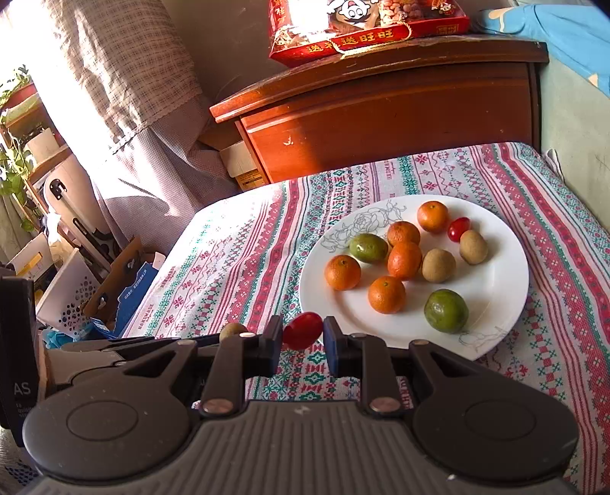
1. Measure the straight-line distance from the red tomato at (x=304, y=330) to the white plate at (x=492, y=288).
15.8 cm.
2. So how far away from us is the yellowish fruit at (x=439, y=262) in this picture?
20.2 cm.
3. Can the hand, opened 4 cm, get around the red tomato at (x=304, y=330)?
Yes.
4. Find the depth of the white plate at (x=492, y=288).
18.6 cm.
